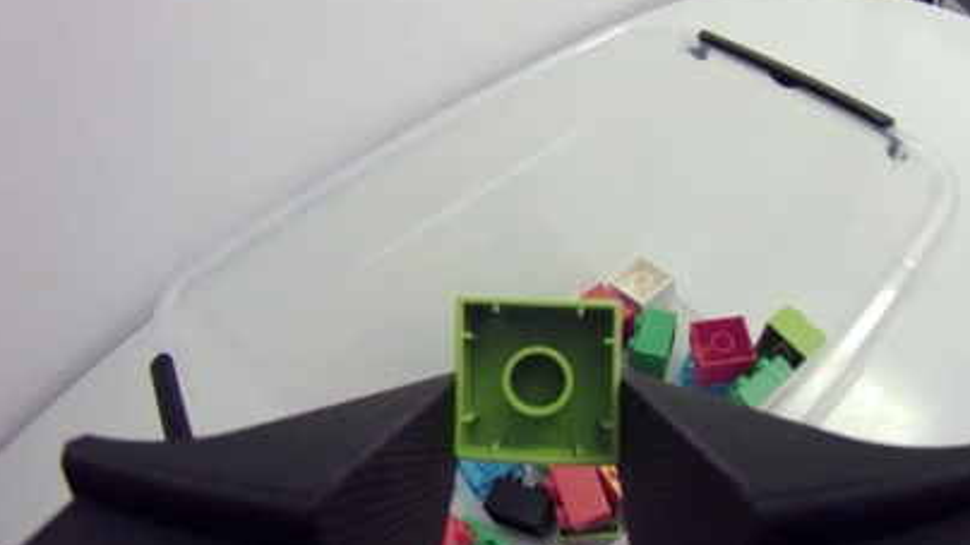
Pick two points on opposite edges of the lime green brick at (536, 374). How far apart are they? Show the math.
True size ≈ 3.1 cm
Endpoints: (534, 462), (538, 301)
Apparent size = sqrt((538 - 534)^2 + (462 - 301)^2) = 161 px
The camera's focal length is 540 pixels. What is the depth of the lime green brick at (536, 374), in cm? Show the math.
Depth = focal length * true size / apparent size = 540 * 3.1 / 161 = 10.4 cm
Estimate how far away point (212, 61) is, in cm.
37.1
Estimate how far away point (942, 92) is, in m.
0.484
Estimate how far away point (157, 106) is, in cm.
35.5
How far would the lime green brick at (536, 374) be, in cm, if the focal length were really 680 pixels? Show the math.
Depth = focal length * true size / apparent size = 680 * 3.1 / 161 = 13.1 cm
